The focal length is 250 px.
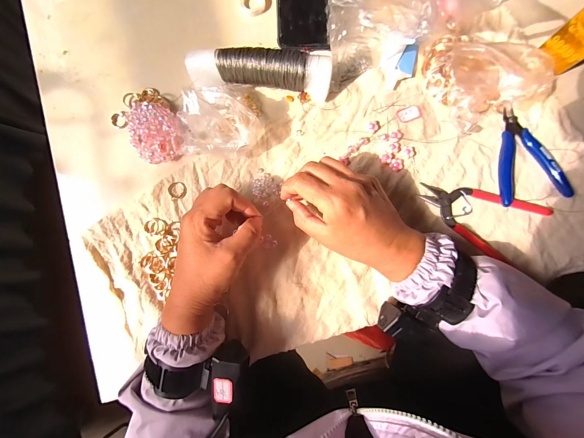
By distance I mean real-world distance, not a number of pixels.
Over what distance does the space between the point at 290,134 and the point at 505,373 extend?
1.153 feet

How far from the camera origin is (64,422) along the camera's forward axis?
684 mm

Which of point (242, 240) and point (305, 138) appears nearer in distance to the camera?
point (242, 240)

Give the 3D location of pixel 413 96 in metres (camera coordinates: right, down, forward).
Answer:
(0.155, -0.155, 0.324)

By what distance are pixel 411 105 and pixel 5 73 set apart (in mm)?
1100

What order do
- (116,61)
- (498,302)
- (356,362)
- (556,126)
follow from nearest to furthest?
(498,302) → (556,126) → (116,61) → (356,362)

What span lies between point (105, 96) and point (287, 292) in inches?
14.60

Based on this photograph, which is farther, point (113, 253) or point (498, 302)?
point (113, 253)

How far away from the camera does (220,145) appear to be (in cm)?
29.7

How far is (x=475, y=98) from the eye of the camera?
0.303 metres

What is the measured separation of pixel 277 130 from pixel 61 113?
30.8cm

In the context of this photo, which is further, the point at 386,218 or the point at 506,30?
the point at 506,30

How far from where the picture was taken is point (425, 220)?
30.6cm

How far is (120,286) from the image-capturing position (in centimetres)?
32.2

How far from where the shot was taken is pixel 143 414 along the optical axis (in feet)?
0.813

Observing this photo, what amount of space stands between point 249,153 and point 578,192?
0.400 metres

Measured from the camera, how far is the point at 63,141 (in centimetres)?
35.6

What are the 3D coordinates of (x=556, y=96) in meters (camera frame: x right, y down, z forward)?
(0.325, -0.150, 0.312)

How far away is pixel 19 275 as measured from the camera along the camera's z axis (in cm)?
67.5

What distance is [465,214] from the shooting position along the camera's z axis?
30.6 cm

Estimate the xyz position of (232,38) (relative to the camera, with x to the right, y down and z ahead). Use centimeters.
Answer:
(-8.3, -25.2, 35.6)

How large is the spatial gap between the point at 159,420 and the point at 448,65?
48.9 centimetres

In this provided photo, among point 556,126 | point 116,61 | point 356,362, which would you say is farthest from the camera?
point 356,362
